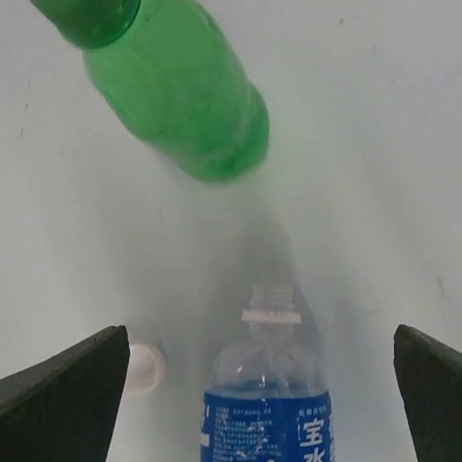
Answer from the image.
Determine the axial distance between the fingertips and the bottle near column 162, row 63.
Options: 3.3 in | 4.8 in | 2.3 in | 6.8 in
3.3 in
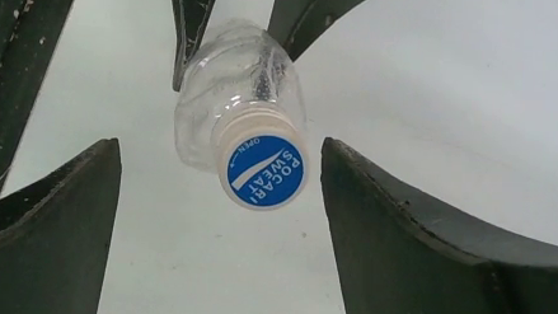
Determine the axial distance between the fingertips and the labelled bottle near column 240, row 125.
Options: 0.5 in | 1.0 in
0.5 in
